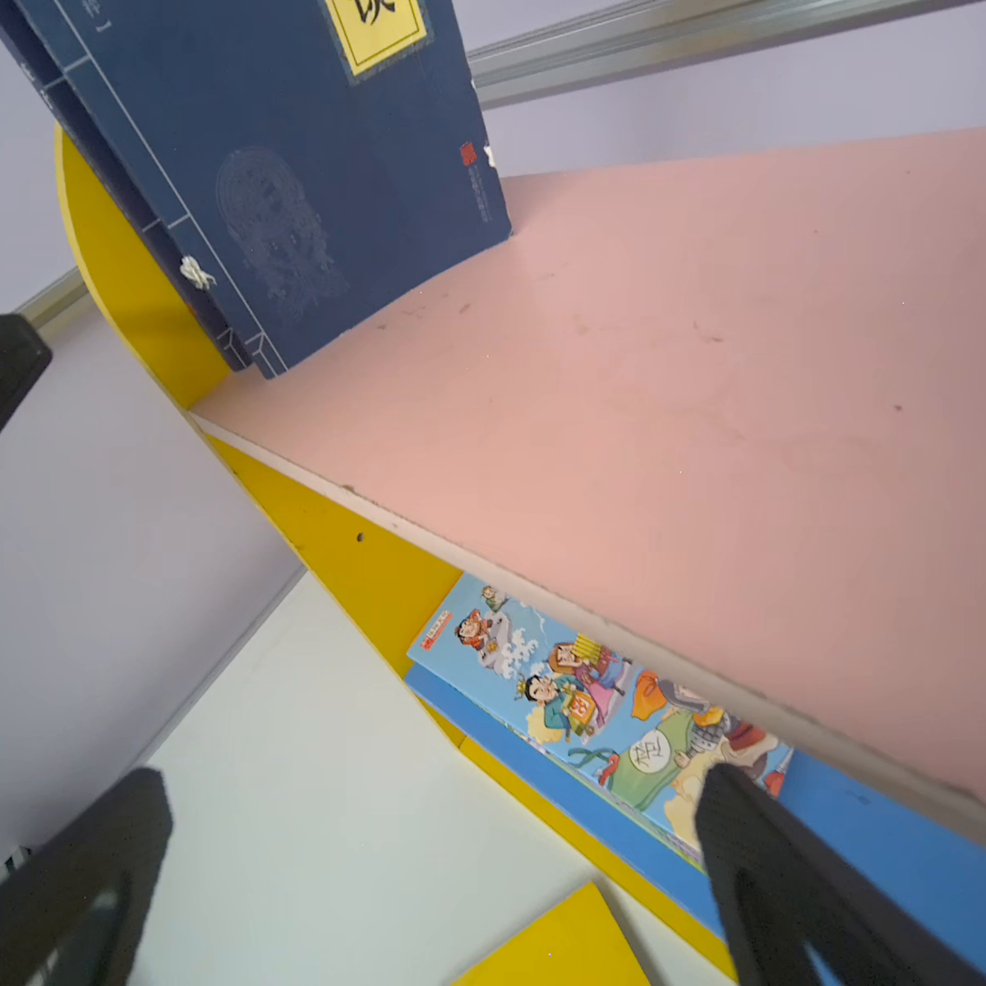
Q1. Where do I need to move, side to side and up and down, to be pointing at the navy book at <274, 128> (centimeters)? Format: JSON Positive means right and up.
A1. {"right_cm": -5.8, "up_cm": 10.7}

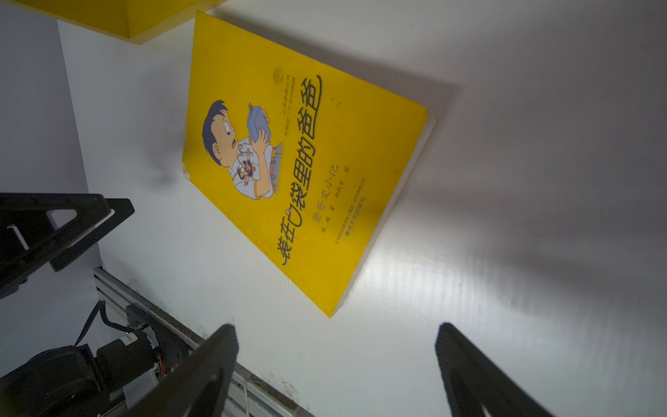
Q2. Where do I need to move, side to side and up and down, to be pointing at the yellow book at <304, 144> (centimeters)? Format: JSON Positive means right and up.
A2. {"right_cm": -2.0, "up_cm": 5.2}

